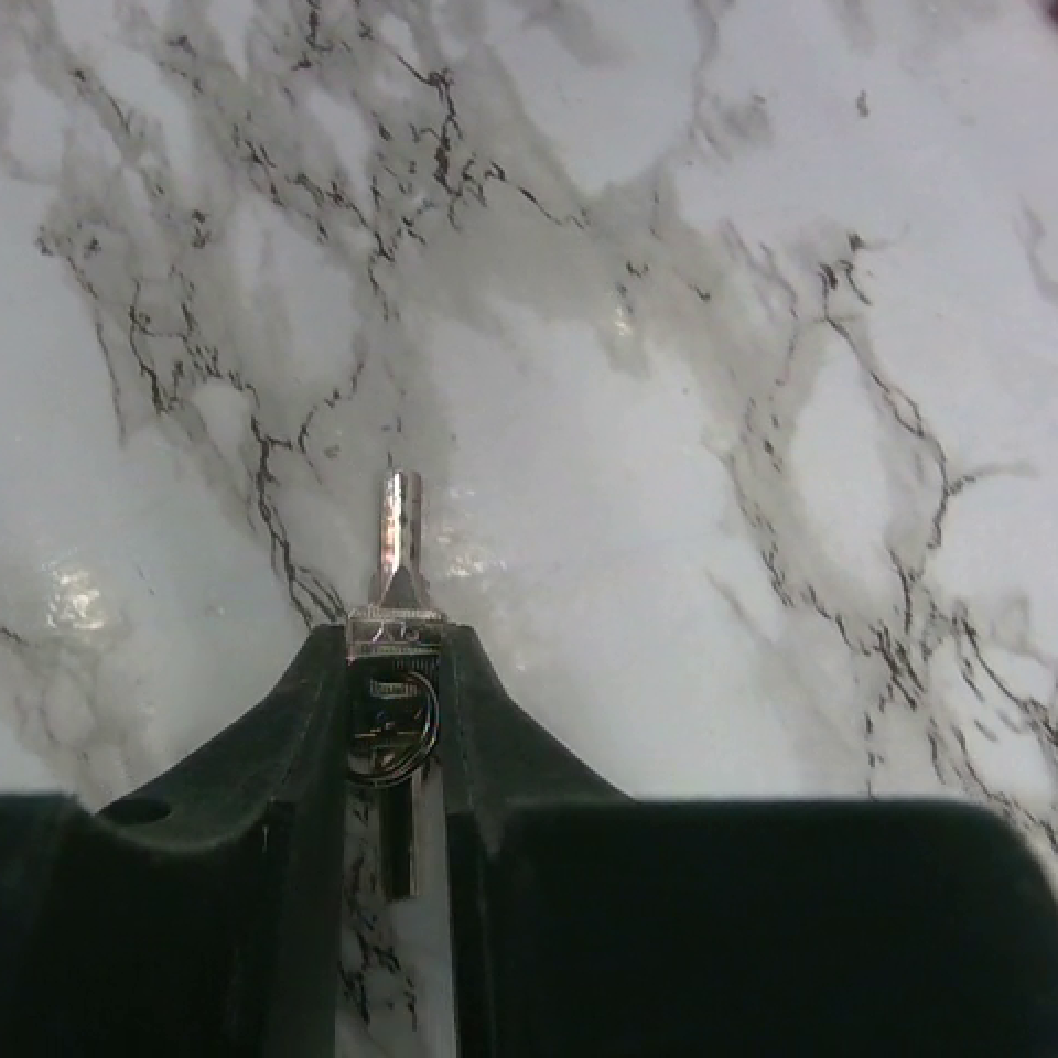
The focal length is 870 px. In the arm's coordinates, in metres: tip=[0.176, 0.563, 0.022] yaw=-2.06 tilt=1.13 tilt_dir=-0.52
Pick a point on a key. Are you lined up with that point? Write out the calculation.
Key: pixel (402, 530)
Where the gripper would land if it went straight down: (400, 648)
Error right in the image ≈ 0.000 m
Error up in the image ≈ 0.021 m
Image right, in the arm's axes = (cos(yaw), sin(yaw)) = (cos(-2.06), sin(-2.06)) = (-0.470, -0.883)
Image up, in the arm's axes = (-sin(yaw), cos(yaw)) = (0.883, -0.470)
Move = error right · image right + error up · image up = 0.000 · (-0.470, -0.883) + 0.021 · (0.883, -0.470) = (0.019, -0.010) m
New position = tip + move = (0.176, 0.563) + (0.019, -0.010) = (0.195, 0.553) m
Distance to move = √(0.019² + (-0.010)²) = 0.021 m
Lined up (within 0.02 m)? 0.021 ≥ 0.02, so no
